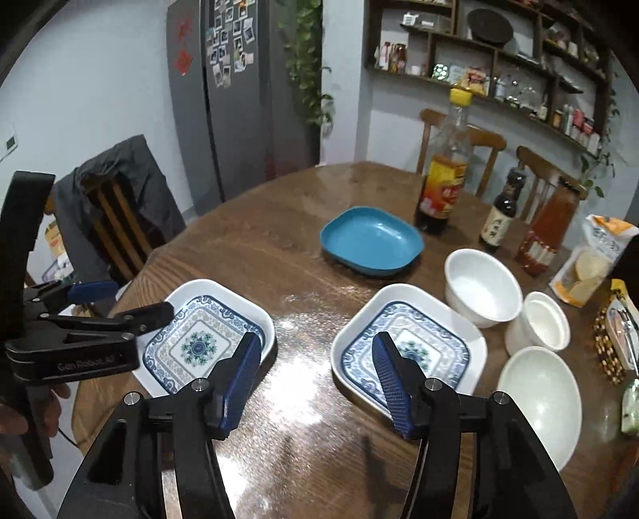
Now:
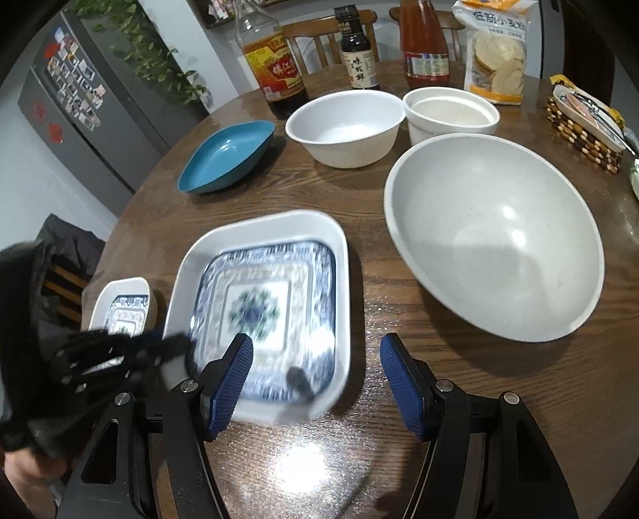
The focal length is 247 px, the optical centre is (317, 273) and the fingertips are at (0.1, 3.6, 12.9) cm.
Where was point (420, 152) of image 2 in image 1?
[523, 355]
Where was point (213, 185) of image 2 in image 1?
[363, 267]
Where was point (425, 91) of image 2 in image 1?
[539, 295]
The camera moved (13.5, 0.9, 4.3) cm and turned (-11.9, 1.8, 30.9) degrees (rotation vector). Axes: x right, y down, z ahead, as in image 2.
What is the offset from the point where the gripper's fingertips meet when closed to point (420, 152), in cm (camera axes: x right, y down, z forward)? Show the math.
In image 1: (523, 355)
Lens distortion: too large to triangulate
Depth by eye ≈ 13.4 cm
Right of the camera ≈ 6.6 cm
Down from the camera ≈ -7.7 cm
Offset = (right, down, depth) - fingertips = (6.6, -7.7, 13.4) - (0.1, 3.6, 12.9) = (6.5, -11.3, 0.5) cm
Between the fingers? no
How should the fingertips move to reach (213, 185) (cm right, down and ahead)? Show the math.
In image 1: (363, 267)
Lens distortion: too large to triangulate
Depth by eye ≈ 24.4 cm
Right of the camera ≈ -11.6 cm
Down from the camera ≈ -9.8 cm
Offset = (right, down, depth) - fingertips = (-11.6, -9.8, 24.4) - (0.1, 3.6, 12.9) = (-11.7, -13.4, 11.5) cm
Between the fingers? no
